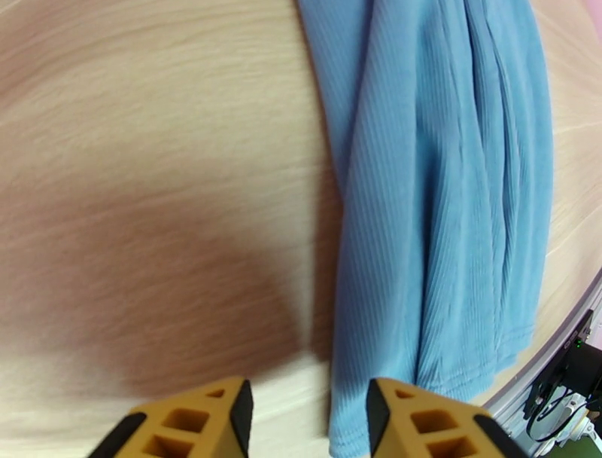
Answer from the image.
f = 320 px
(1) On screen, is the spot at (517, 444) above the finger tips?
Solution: No
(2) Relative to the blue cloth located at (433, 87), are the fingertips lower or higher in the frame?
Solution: Lower
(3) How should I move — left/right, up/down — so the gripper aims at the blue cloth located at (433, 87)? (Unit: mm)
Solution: Right: 44 mm, up: 87 mm
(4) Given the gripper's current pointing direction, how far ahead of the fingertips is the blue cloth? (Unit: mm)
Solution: 54 mm
